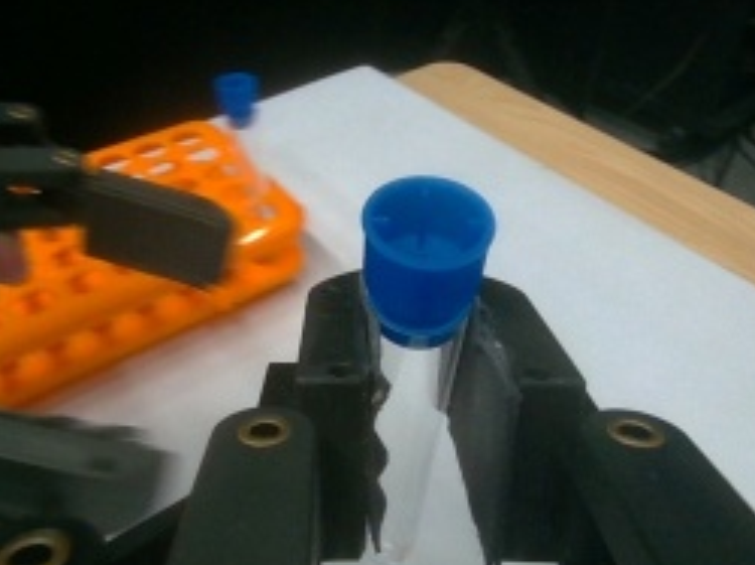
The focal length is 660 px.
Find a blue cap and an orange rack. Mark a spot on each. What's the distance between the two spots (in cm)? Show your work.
Blue cap: at (424, 216), depth ≈ 7.3 cm
Orange rack: at (16, 345), depth ≈ 27.4 cm
Gap across the image ≈ 15.0 cm
Depth gap = 27.4 - 7.3 = 20.1 cm
Straight-line distance = sqrt(gap across the image^2 + depth gap^2) = sqrt(15.0^2 + 20.1^2) = 25.1 cm
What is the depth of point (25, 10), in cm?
85.4
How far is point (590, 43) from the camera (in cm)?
144.8
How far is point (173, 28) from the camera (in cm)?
104.4
